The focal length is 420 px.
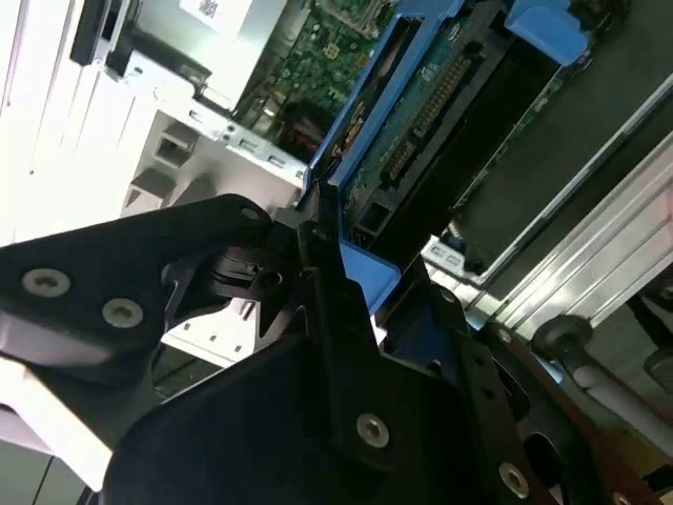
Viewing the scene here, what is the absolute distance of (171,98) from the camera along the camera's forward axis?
0.274 meters

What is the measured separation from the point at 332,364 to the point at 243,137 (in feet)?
0.801

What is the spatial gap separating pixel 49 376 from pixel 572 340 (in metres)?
0.647

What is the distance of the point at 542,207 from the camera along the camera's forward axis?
0.319m

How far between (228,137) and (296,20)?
6.74 inches

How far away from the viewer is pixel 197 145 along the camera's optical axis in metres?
0.458

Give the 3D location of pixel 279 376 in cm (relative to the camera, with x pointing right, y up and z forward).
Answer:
(-1.0, -2.2, 7.3)

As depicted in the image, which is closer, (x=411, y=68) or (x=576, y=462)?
(x=576, y=462)

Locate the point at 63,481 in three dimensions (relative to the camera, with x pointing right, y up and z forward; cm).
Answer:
(-71.2, -60.7, 108.4)

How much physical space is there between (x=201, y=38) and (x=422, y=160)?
0.711 feet

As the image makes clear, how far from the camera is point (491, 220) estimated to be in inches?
15.37

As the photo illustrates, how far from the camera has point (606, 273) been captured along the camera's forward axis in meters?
0.545

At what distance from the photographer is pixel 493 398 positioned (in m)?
0.084

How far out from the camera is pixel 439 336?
0.350 ft

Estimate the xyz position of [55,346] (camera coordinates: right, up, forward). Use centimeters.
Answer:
(-4.1, -1.4, 6.0)

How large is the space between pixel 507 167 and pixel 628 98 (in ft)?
0.444

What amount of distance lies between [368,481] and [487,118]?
0.297 feet

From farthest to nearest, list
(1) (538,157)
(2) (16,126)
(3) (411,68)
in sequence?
(2) (16,126)
(1) (538,157)
(3) (411,68)

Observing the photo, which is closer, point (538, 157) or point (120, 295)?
point (120, 295)

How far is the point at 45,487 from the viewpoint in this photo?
106.3cm

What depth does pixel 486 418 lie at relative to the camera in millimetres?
77

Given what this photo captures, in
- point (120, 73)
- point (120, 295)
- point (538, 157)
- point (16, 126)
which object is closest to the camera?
point (120, 295)
